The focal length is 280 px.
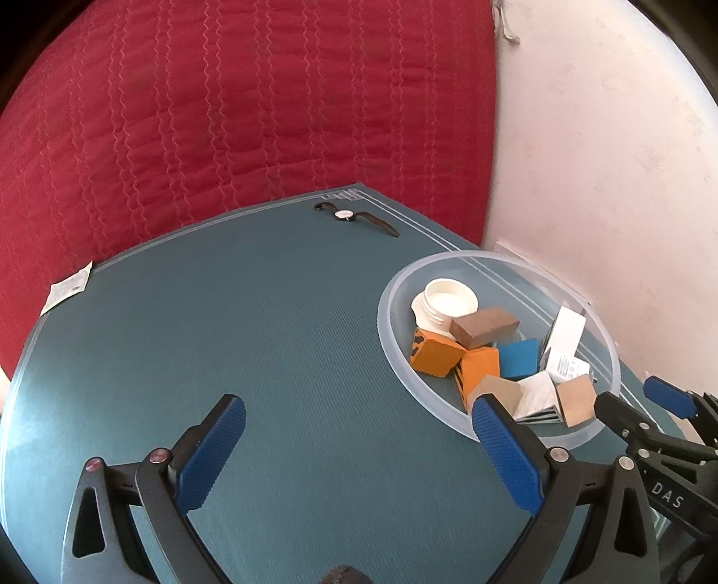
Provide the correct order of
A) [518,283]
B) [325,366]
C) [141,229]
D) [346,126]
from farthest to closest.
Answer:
1. [346,126]
2. [141,229]
3. [518,283]
4. [325,366]

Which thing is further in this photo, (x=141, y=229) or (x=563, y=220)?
(x=563, y=220)

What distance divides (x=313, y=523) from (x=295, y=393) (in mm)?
95

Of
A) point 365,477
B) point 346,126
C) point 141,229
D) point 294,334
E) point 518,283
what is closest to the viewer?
point 365,477

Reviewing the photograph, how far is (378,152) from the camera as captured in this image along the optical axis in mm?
551

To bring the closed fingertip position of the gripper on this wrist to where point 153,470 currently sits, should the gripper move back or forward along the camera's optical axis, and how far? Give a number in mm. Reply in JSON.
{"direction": "back", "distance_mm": 76}

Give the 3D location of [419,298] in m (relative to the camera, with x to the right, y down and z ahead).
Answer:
(0.053, -0.018, 0.248)

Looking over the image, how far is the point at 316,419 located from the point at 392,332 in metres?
0.081

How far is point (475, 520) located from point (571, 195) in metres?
0.795

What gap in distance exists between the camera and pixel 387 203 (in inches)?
19.06

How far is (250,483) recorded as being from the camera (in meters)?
0.142

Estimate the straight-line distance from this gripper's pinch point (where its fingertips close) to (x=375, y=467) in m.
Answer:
0.062

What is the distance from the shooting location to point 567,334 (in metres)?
0.200

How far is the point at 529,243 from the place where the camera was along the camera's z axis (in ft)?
2.410

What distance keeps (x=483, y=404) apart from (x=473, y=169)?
0.804m

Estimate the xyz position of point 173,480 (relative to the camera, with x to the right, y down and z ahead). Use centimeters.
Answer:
(-5.2, 4.5, 5.5)

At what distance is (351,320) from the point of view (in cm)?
25.3

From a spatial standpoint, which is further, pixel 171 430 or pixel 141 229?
pixel 141 229

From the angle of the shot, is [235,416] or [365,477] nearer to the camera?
[235,416]

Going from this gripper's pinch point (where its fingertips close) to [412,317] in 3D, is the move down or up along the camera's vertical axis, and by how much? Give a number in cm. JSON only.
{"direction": "up", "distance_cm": 3.6}

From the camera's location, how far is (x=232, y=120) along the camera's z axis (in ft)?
1.250

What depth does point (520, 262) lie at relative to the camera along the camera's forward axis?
27.3 cm

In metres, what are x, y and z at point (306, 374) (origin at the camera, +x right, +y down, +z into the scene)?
(-0.042, 0.043, 0.208)

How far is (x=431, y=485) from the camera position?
0.143 m

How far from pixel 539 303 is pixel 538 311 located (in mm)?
11

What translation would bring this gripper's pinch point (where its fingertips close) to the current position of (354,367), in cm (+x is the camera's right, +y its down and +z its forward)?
(-0.5, 0.3, 8.3)

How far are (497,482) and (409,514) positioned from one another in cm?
6.1
